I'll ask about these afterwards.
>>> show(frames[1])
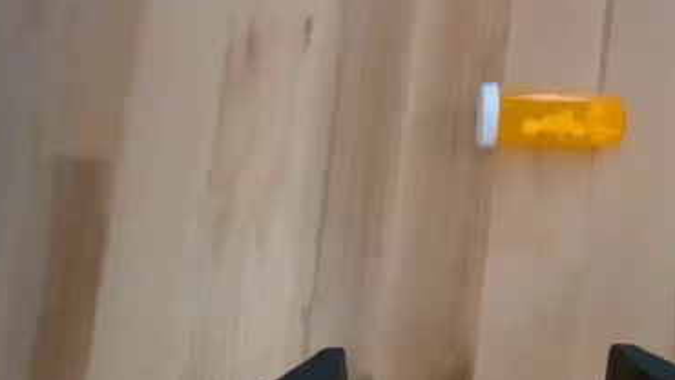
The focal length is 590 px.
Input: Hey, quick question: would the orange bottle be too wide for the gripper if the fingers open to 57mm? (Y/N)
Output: N
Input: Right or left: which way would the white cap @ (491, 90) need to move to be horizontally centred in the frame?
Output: left
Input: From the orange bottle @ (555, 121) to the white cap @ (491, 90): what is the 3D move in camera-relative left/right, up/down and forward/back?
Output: left by 28mm, up by 13mm and back by 1mm
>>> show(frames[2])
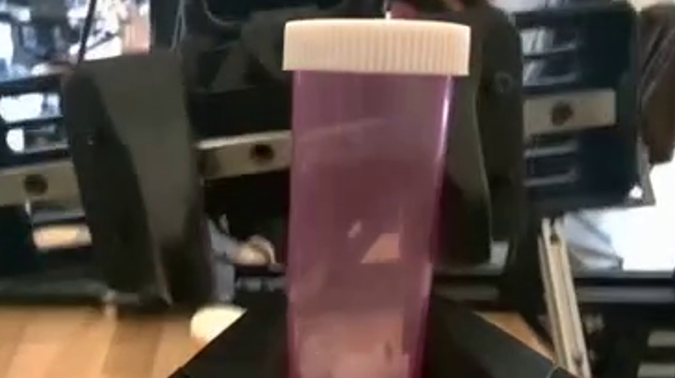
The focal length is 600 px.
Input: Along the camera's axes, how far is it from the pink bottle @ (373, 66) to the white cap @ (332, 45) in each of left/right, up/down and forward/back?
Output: left by 6mm, up by 3mm and forward by 1mm
